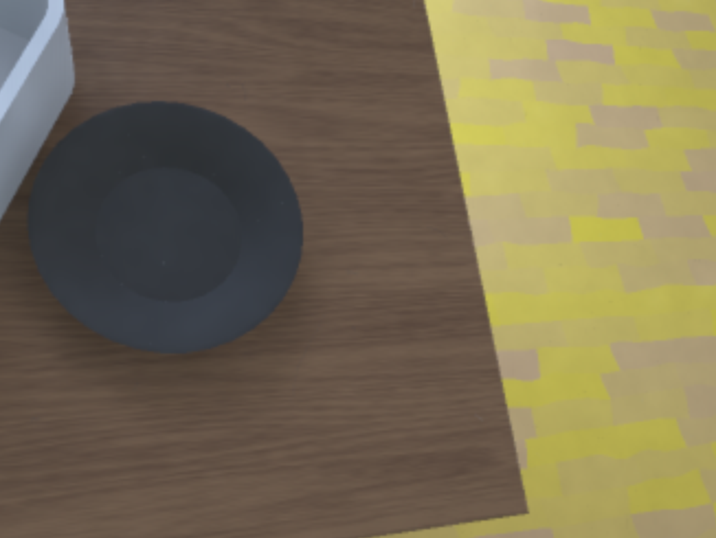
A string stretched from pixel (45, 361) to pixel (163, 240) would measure 9 cm.
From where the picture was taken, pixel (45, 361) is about 28 cm away.
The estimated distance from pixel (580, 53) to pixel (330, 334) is 152 cm.
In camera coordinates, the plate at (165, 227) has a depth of 33 cm.
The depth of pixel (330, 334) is 34 cm.
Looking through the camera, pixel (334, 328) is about 34 cm away.
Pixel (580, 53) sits 165 cm from the camera.
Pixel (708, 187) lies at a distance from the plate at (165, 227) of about 162 cm.
